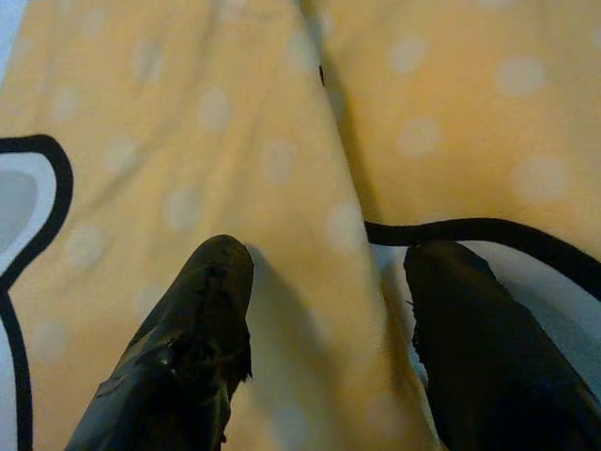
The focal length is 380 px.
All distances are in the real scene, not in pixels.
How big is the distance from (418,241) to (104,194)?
10.0 centimetres

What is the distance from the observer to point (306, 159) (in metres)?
0.11

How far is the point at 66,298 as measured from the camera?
123 millimetres

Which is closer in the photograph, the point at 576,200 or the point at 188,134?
the point at 576,200

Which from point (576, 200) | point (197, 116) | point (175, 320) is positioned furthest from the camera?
point (197, 116)

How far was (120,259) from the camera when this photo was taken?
0.12m

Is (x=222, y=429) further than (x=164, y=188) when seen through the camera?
No

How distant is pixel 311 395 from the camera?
0.10 m

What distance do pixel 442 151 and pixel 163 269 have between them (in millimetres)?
88

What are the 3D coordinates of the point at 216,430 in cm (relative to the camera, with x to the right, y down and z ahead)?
(-1.4, 3.5, 6.5)

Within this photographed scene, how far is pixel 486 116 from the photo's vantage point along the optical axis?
0.325 feet

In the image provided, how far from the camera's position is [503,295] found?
0.07 metres

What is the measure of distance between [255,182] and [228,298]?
0.04 meters

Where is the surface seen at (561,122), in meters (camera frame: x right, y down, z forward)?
(0.065, -0.025, 0.094)

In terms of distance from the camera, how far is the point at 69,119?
135 mm

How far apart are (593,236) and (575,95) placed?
0.04 m

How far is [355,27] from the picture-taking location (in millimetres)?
113

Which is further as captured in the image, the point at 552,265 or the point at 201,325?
the point at 552,265

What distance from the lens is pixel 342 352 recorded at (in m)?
0.10

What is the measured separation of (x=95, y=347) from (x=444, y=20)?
0.14m

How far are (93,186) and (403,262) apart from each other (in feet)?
0.34

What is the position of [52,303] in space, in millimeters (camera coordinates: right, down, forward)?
(-81, 26, 124)

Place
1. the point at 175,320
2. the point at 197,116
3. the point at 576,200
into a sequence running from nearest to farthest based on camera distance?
the point at 175,320
the point at 576,200
the point at 197,116
